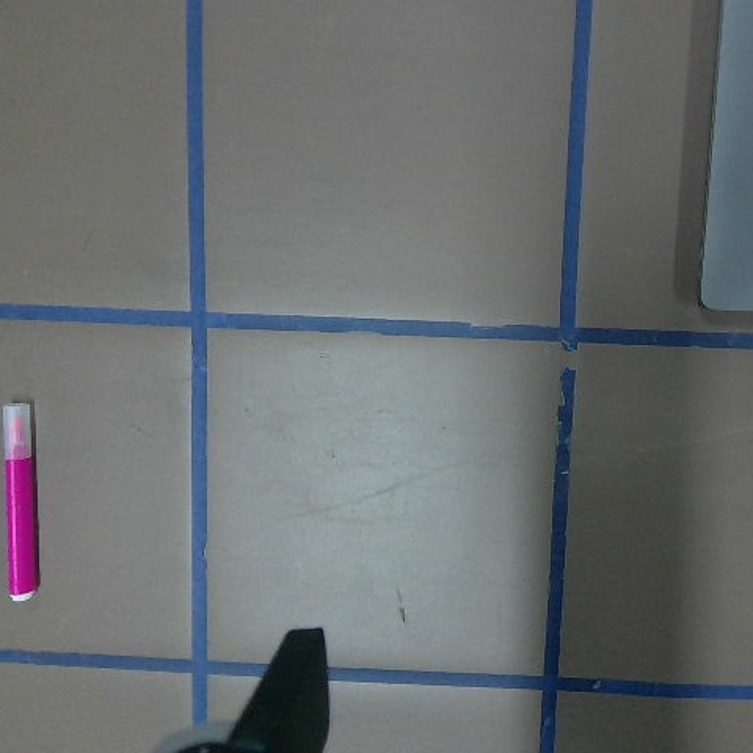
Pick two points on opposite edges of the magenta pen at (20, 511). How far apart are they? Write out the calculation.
Physical size ≈ 13.3 cm
Edges: (17, 403), (23, 599)
Size in pixels = sqrt((23 - 17)^2 + (599 - 403)^2) = 196 px
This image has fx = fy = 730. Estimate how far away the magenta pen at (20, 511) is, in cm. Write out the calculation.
Distance = focal length * physical size / size in pixels = 730 * 13.3 / 196 = 49.5 cm
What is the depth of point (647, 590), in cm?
49.0
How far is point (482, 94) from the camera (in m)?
0.452
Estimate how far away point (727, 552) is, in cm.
48.5
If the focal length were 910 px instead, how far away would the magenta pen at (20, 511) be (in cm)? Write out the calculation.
Distance = focal length * physical size / size in pixels = 910 * 13.3 / 196 = 61.8 cm
